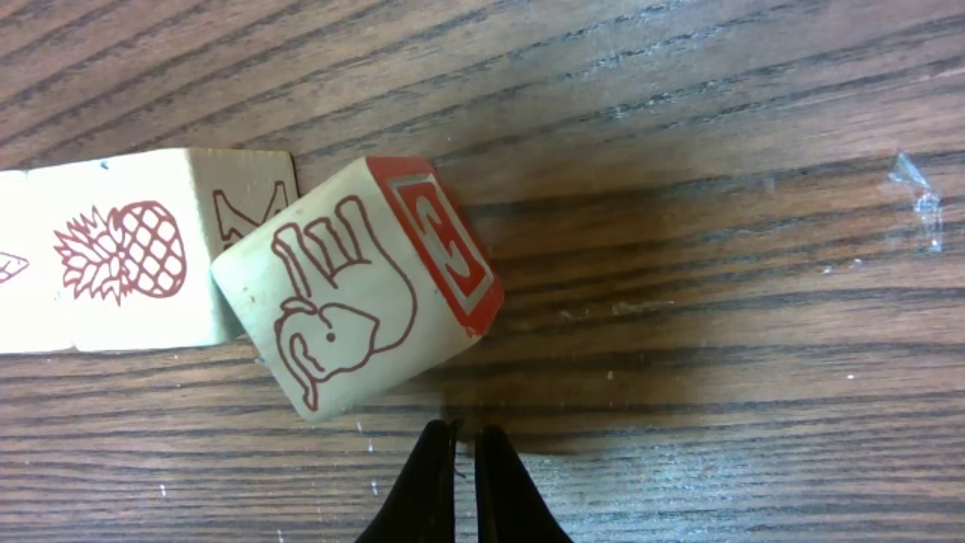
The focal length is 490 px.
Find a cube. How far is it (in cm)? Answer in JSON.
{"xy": [359, 284], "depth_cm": 6.7}
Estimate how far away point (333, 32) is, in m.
0.09
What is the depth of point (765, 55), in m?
0.08
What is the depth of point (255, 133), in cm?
9.9
